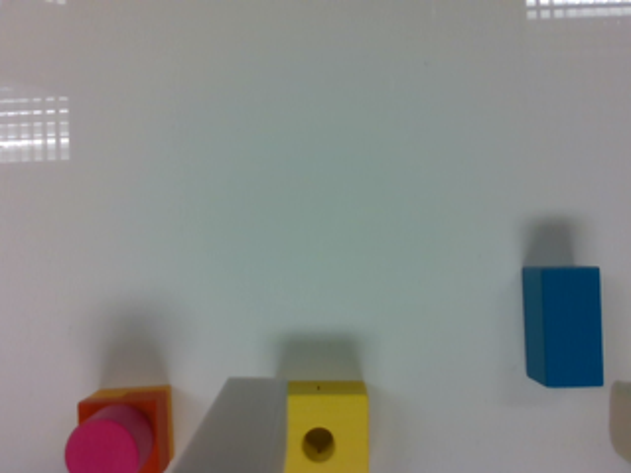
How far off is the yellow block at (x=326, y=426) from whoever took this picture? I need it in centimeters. roughly 30.5 cm
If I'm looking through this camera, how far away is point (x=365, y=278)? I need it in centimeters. roughly 33.4 cm
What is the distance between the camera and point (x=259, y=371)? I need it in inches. roughly 13.2 in
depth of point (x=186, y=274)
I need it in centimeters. roughly 33.6 cm
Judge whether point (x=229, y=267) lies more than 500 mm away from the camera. no
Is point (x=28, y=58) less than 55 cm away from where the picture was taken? yes
